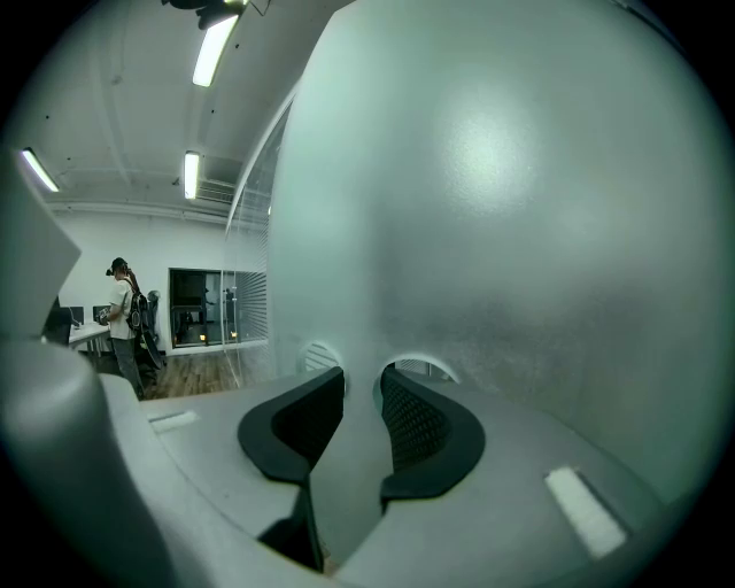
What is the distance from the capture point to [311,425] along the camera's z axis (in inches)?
3.36

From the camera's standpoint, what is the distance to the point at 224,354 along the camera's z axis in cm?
236.7

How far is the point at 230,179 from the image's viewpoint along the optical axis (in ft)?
8.204

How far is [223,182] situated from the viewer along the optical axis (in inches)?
89.33

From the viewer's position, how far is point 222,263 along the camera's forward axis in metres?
2.907

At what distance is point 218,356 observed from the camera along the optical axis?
88.79 inches

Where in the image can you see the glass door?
[517,230]

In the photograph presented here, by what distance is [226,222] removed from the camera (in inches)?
107.94
